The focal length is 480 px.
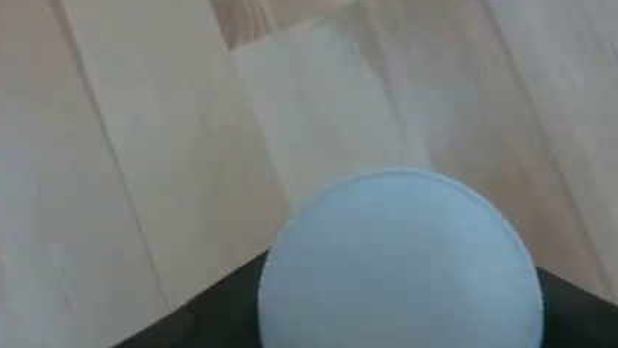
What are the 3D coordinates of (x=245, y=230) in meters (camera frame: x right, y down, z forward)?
(-0.019, 0.017, 0.144)

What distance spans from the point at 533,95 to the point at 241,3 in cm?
9.4

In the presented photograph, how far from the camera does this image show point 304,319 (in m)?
0.07

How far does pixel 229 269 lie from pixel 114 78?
0.230 ft

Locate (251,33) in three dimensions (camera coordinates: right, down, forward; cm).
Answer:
(-1.8, -4.4, 15.0)

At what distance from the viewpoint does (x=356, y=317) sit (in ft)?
0.24

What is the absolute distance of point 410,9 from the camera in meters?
0.15

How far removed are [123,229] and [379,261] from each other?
10.1 centimetres

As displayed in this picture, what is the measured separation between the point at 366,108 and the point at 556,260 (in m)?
0.07

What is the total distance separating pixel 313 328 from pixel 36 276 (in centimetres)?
11.4

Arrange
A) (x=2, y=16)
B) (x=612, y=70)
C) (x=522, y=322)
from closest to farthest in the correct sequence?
(x=522, y=322), (x=612, y=70), (x=2, y=16)

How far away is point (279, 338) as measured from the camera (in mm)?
73

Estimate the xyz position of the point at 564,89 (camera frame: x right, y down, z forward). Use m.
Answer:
(0.077, -0.026, 0.139)

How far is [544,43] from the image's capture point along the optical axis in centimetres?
14.1

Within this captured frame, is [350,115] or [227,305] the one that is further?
[350,115]

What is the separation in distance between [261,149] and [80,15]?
7.4 cm

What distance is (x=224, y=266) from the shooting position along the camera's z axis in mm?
144

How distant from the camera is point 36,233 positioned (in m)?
0.15

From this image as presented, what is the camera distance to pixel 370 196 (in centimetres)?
7.6

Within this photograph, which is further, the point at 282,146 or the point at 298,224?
the point at 282,146

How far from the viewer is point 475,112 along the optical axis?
0.461 ft

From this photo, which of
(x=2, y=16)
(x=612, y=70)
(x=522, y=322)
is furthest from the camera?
(x=2, y=16)

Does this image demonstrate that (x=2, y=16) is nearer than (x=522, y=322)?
No
